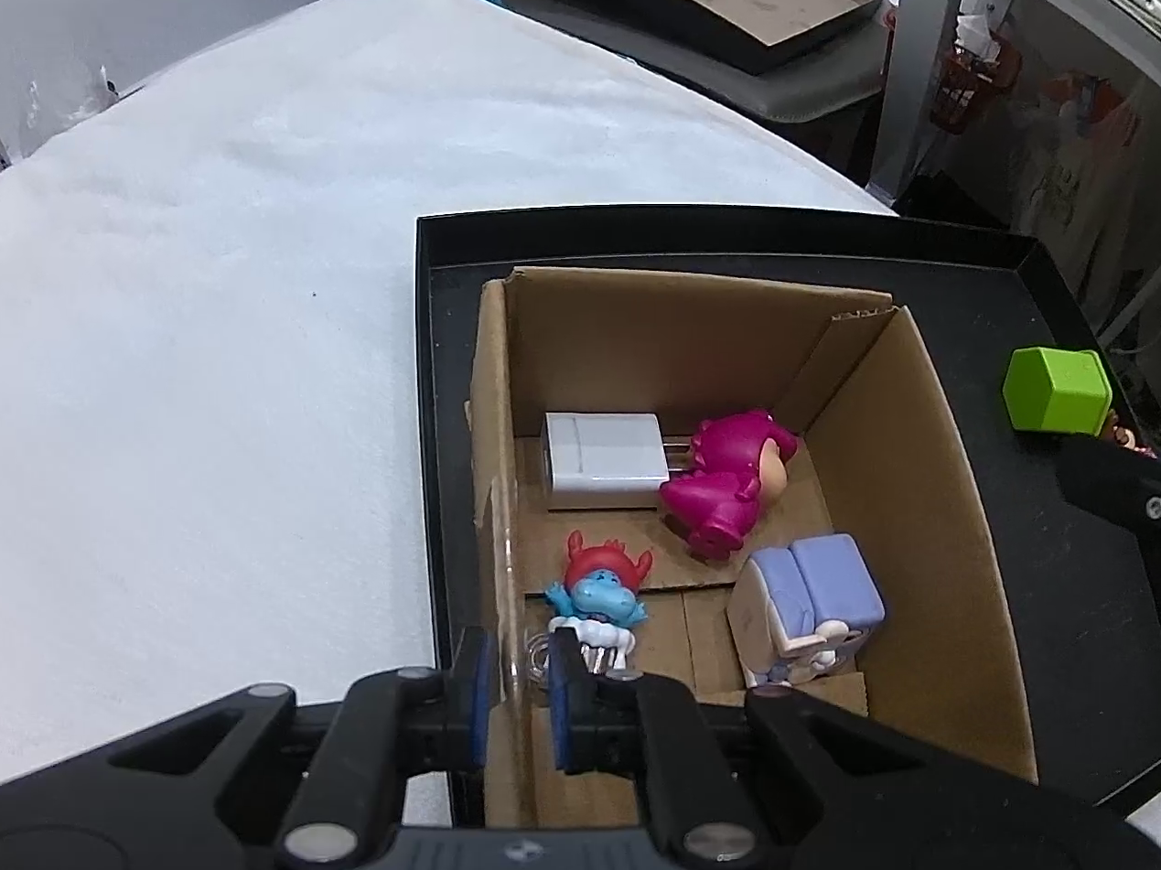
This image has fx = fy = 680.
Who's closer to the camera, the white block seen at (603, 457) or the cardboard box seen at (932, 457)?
the cardboard box
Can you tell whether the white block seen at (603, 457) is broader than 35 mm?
yes
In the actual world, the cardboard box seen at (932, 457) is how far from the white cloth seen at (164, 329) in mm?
366 mm
